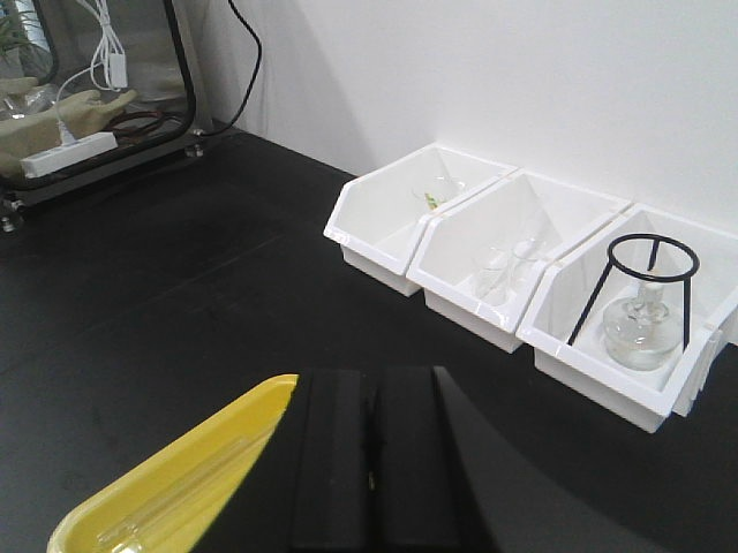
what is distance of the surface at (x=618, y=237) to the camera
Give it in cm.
60.0 cm

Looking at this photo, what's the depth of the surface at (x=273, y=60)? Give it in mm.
1115 mm

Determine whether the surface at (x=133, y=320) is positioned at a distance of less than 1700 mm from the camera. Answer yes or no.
yes

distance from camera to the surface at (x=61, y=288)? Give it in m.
0.835 m

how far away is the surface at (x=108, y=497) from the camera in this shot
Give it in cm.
50.0 cm

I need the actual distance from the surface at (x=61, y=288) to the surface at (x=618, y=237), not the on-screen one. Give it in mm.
742 mm

